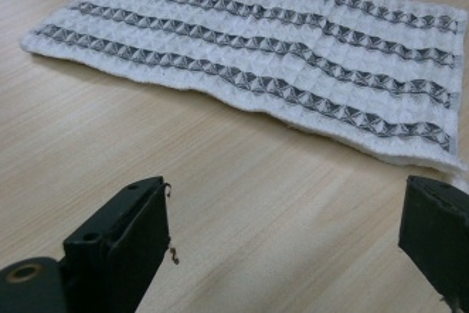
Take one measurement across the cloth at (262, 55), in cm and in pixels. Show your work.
Actual span ≈ 28.0 cm
Edge pixels: (49, 16), (459, 91)
Span in the image = √((459 - 49)² + (91 - 16)²) = 417 px
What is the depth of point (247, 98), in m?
0.17
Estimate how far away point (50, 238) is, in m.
0.13
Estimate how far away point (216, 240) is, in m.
0.13
